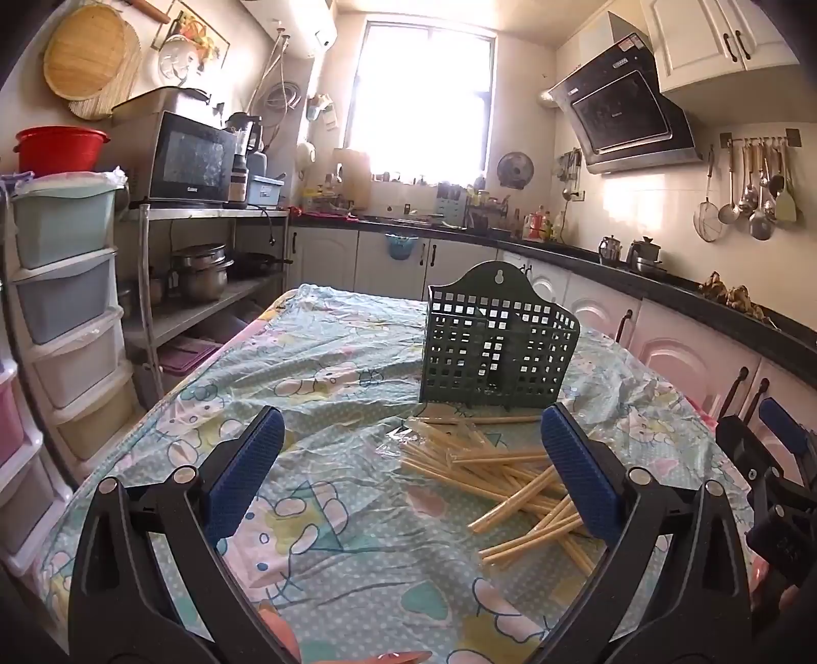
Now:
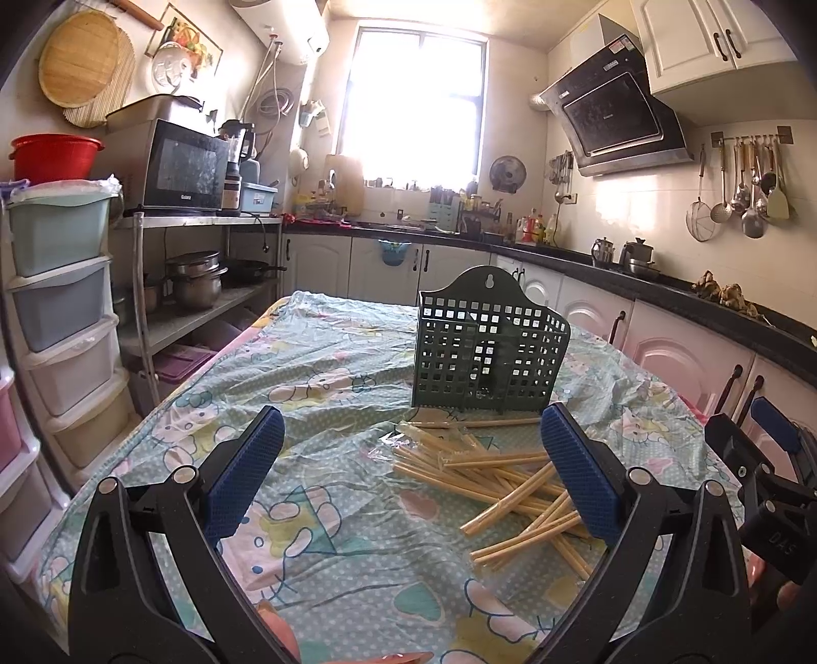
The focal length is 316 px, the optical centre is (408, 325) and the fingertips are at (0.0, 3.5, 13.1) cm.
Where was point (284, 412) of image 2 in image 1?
[290, 407]
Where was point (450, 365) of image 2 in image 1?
[459, 361]
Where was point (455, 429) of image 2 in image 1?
[463, 425]
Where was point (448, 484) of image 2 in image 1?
[456, 481]
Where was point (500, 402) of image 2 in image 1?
[508, 399]
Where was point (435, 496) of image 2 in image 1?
[443, 493]
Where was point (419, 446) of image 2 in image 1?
[427, 442]
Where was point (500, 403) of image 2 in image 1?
[508, 400]
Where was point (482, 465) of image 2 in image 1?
[490, 462]
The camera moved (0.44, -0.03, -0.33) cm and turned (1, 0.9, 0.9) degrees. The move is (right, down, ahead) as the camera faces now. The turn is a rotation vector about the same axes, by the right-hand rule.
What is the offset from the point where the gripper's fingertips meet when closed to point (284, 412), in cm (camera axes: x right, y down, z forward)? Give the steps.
Match in image 1: (290, 407)
Lens distortion: small
Without the rotation = (290, 407) rotated by (-1, -0.9, -0.9) degrees = (285, 415)
Disparity in y = 415 - 412 = 3 px, too small to triangulate
Depth: about 29.1 cm
Right of the camera: about -12.5 cm
Down from the camera: about 8.8 cm
Offset = (right, down, depth) - fingertips = (-12.5, 8.8, 29.1) - (0.0, 3.5, 13.1) = (-12.5, 5.3, 16.0) cm
Between the fingers? no
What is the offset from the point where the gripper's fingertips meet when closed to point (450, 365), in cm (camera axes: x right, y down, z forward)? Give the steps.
Match in image 1: (459, 361)
Lens distortion: small
Without the rotation = (459, 361) rotated by (-1, -0.9, -0.9) degrees = (455, 366)
Disparity in x = 455 - 450 = 5 px, too small to triangulate
Depth: about 34.8 cm
Right of the camera = (x - centre x) * depth / focal length = (450 - 408) * 34.8 / 316 = 4.6 cm
Down from the camera = (y - centre y) * depth / focal length = (365 - 325) * 34.8 / 316 = 4.4 cm
Offset = (right, down, depth) - fingertips = (4.6, 4.4, 34.8) - (0.0, 3.5, 13.1) = (4.6, 0.9, 21.7) cm
Between the fingers? no
